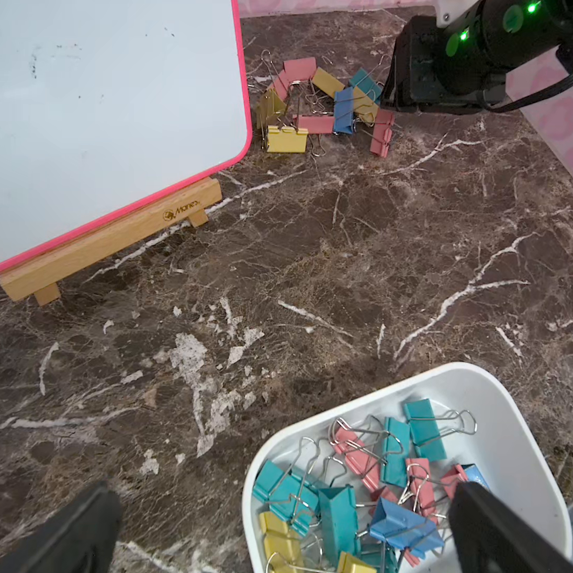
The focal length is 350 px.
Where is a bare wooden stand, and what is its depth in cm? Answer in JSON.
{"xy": [32, 278], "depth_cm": 26.7}
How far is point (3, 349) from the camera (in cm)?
29.4
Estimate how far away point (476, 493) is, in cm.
9.0
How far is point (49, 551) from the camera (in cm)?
6.7
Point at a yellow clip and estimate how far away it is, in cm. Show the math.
Pixel: (287, 140)
Endpoints: (266, 139), (306, 140)
Size in the image = sqrt((306 - 266)^2 + (140 - 139)^2) = 40 px
Real size ≈ 4.9 cm
Distance = focal length * real size / size in the image = 350 * 4.9 / 40 = 42.9 cm
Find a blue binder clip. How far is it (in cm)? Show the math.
Pixel: (343, 99)
Endpoints: (343, 133), (345, 87)
Size in the image = sqrt((345 - 343)^2 + (133 - 87)^2) = 46 px
Real size ≈ 5.8 cm
Distance = focal length * real size / size in the image = 350 * 5.8 / 46 = 44.1 cm
